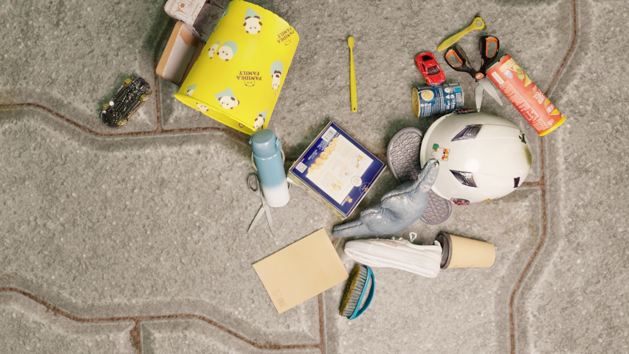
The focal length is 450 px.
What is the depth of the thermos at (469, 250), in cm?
112.2
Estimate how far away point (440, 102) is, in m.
1.077
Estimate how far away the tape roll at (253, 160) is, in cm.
116.1
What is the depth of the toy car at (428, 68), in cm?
111.2
